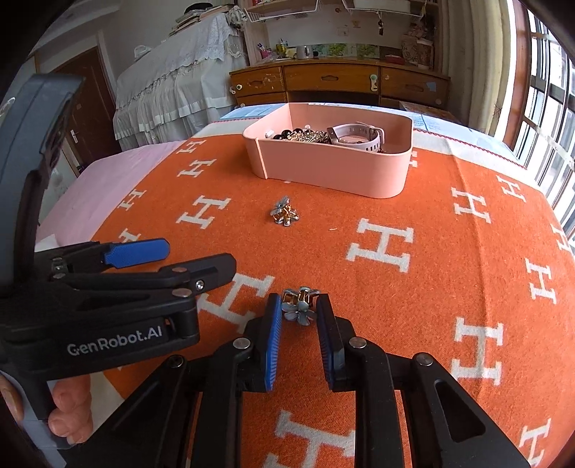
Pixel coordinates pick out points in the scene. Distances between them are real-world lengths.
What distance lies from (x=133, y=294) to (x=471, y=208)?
263mm

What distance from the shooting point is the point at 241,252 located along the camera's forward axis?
0.170m

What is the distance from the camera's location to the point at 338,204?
19.0 centimetres

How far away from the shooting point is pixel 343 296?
13.6 centimetres

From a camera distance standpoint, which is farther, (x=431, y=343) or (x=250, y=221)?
(x=250, y=221)

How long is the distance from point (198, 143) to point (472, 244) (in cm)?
43.3

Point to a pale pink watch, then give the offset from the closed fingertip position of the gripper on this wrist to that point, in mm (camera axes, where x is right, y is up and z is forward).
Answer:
[355,135], offset (71, 175, 111)

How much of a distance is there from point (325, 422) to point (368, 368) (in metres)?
0.062

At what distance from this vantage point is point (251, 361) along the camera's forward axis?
7.1 centimetres

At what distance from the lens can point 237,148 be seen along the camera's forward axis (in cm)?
29.7

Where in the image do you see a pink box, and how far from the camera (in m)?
(334, 169), 0.186 m

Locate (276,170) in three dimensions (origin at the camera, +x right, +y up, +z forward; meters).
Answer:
(-0.022, 0.080, 0.219)

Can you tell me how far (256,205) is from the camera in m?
0.204

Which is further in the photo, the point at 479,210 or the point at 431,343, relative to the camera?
the point at 479,210

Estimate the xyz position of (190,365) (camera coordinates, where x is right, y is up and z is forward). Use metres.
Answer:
(-0.040, -0.044, 0.068)

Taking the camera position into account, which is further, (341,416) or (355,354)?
(341,416)

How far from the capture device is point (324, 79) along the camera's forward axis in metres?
0.865

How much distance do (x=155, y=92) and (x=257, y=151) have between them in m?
1.707

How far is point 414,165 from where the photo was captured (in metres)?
0.222
